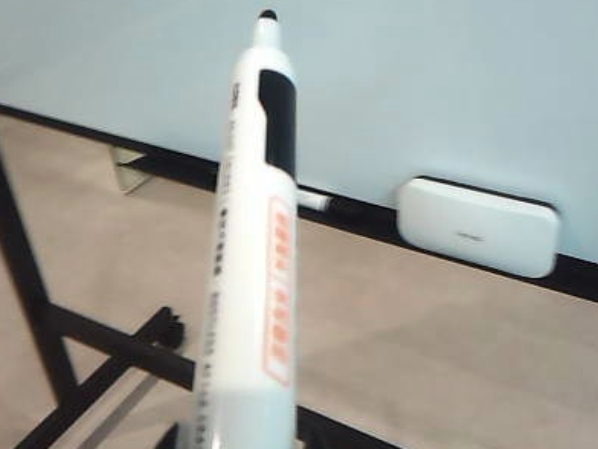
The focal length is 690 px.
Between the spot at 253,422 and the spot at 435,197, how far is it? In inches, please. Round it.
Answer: approx 19 in
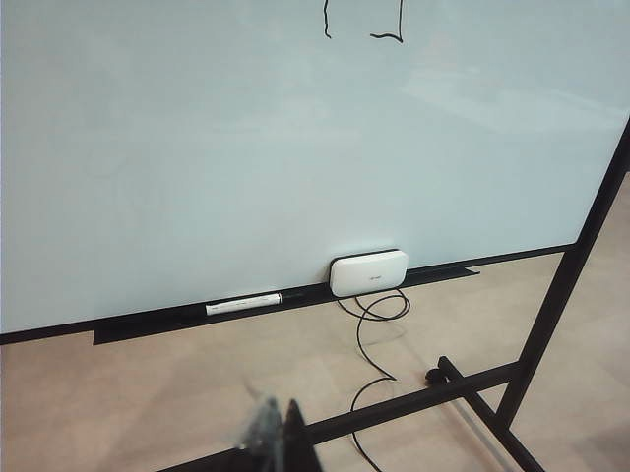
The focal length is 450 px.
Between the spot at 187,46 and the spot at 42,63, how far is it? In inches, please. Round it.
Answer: approx 5 in
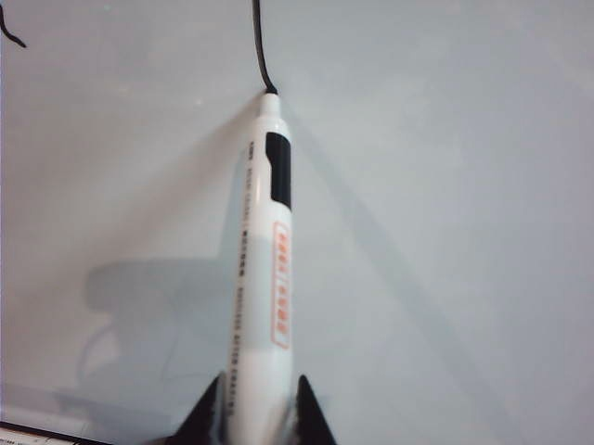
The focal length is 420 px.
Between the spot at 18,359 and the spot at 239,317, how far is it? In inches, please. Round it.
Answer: approx 11 in
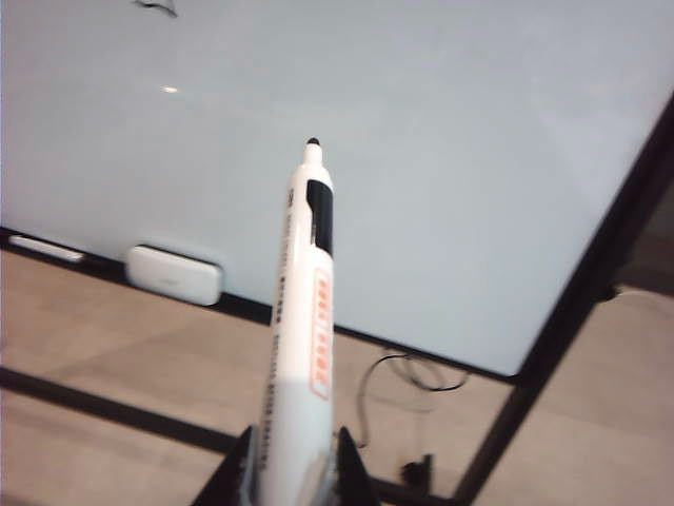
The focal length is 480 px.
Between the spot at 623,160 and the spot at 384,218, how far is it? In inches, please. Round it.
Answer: approx 10 in
